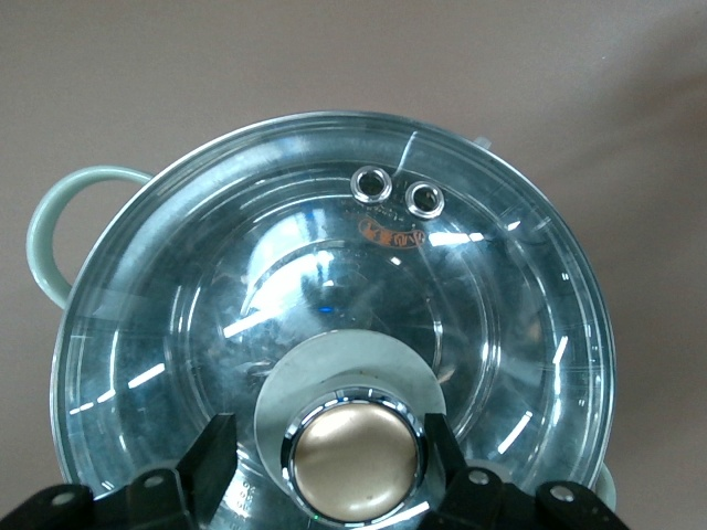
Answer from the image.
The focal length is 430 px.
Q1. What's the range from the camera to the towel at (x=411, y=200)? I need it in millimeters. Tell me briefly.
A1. This photo doesn't show any towel.

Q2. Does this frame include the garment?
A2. No

